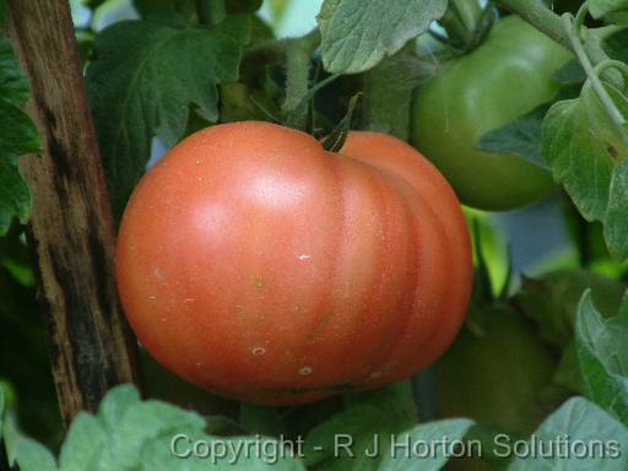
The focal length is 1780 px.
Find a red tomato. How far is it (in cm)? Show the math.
Pixel: (293, 261)
Edge pixels: (117, 256), (470, 269)
Apparent span = sqrt((470 - 117)^2 + (269 - 256)^2) = 353 px
Physical span: about 10.3 cm
Distance from the camera = focal length * physical span / apparent span = 1780 * 10.3 / 353 = 51.9 cm
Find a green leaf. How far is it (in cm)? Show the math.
Pixel: (155, 87)
Edge pixels: (103, 158), (233, 16)
Apparent span = sqrt((233 - 103)^2 + (158 - 16)^2) = 193 px
Physical span: about 6.3 cm
Distance from the camera = focal length * physical span / apparent span = 1780 * 6.3 / 193 = 58.1 cm
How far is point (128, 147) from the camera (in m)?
0.574
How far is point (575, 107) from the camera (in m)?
0.510
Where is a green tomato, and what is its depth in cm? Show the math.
Pixel: (488, 109)
Edge pixels: (464, 202), (515, 16)
Apparent span = sqrt((515 - 464)^2 + (202 - 16)^2) = 193 px
Physical span: about 6.7 cm
Distance from the camera = focal length * physical span / apparent span = 1780 * 6.7 / 193 = 61.8 cm
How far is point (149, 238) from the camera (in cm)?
52.0
